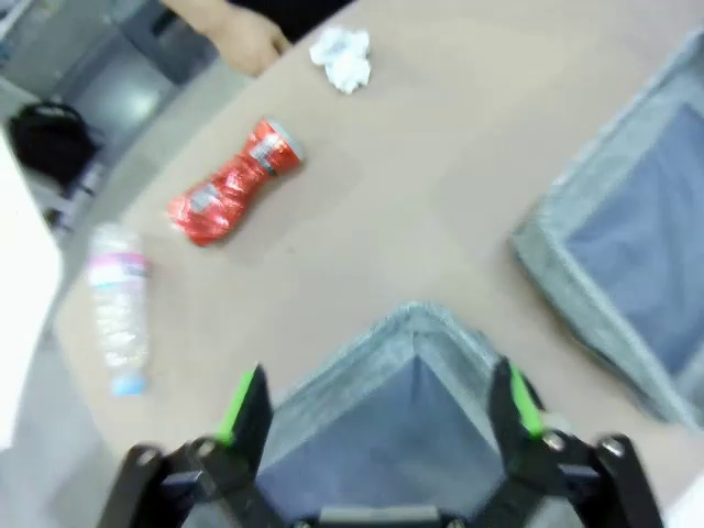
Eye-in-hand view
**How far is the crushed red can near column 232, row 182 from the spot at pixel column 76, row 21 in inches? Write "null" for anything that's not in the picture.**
94.2 inches

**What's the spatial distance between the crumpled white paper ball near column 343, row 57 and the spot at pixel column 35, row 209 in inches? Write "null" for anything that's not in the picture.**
30.4 inches

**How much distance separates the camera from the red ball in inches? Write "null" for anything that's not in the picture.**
null

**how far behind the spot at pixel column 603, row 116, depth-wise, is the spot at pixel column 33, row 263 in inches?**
13.8 inches

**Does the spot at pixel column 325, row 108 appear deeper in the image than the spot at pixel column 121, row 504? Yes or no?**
Yes

